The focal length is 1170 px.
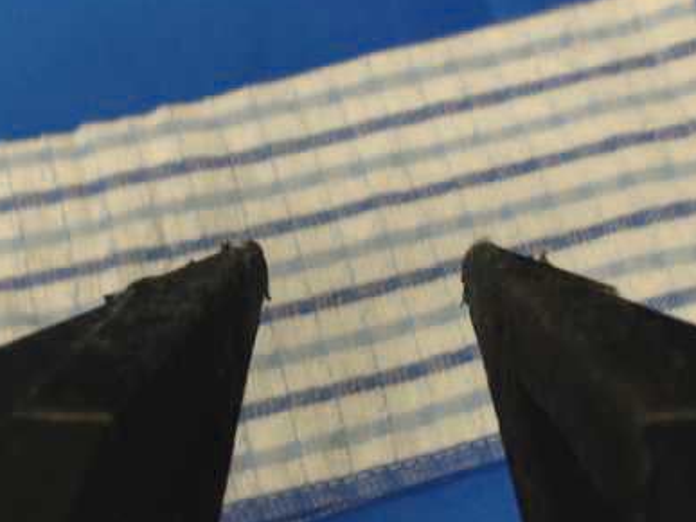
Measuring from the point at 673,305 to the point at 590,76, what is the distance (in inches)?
3.30

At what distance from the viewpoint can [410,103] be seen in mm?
375

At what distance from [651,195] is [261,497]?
153 millimetres

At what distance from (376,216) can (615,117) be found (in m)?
0.09

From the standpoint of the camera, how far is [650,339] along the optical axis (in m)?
0.11

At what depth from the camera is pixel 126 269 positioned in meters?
0.34

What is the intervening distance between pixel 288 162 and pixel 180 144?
34 mm

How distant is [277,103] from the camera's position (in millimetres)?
374

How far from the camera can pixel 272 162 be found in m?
0.36

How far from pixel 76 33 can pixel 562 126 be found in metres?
0.16

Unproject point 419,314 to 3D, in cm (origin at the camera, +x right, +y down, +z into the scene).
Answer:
(2.1, 1.6, 34.3)

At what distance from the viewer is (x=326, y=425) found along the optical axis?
0.33 meters

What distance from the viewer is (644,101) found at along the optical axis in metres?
0.38

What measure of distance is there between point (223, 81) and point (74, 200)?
0.211ft

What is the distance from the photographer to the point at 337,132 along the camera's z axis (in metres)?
0.37

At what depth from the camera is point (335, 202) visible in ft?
1.18

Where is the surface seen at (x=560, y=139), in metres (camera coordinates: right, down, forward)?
(0.068, -0.039, 0.371)

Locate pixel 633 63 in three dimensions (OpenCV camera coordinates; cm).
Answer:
(9.5, -6.6, 38.4)
